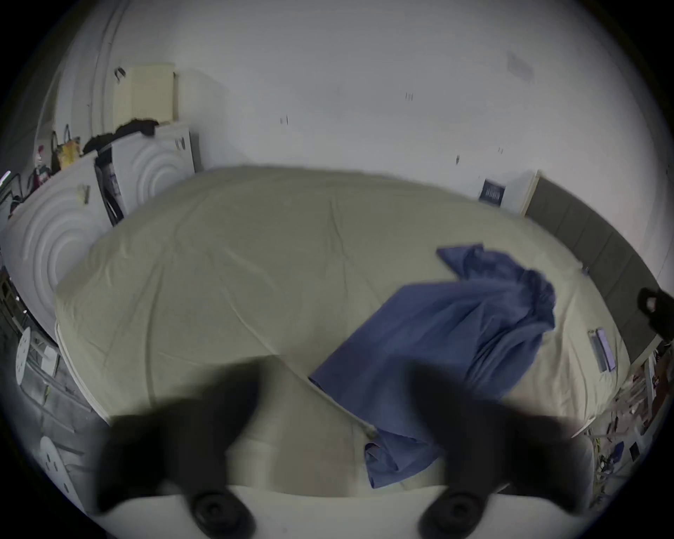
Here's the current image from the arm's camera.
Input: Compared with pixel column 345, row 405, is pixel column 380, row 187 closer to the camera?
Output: nope
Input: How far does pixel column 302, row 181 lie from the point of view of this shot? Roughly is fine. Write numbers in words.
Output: twenty inches
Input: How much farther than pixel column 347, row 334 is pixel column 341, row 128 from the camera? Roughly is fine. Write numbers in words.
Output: twenty-five inches
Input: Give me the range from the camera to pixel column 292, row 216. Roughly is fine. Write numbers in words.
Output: fifteen inches
